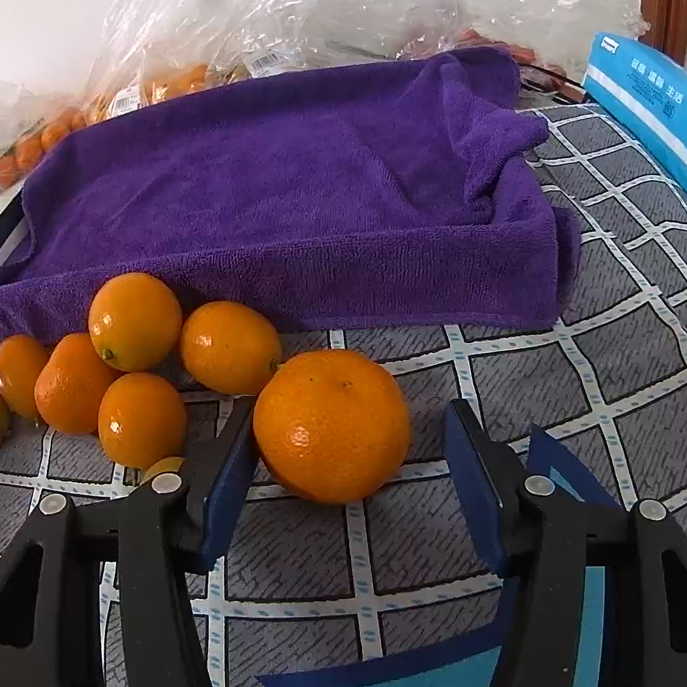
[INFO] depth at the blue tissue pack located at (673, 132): 17.3cm
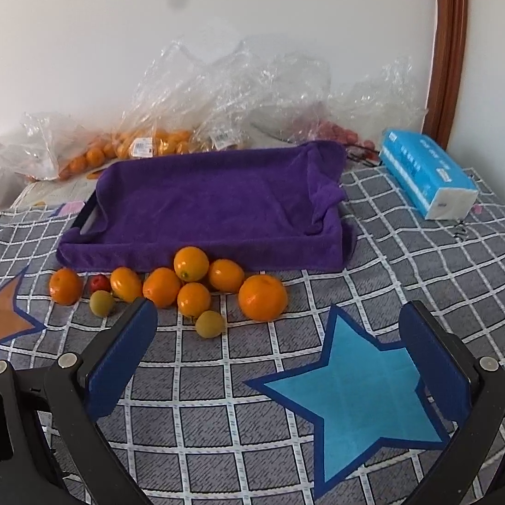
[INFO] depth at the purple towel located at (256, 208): 36.4cm
